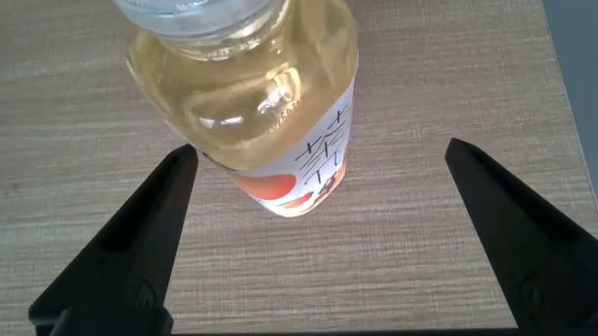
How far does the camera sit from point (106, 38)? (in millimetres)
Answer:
267 mm
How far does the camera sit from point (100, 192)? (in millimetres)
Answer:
236 mm
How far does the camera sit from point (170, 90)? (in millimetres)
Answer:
81 mm
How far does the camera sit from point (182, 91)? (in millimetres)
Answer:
80 mm
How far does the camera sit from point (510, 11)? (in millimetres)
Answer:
248 mm
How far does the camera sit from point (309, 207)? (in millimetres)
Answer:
196 mm
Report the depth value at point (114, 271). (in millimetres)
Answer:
69 mm
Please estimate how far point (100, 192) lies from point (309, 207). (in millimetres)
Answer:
160 mm
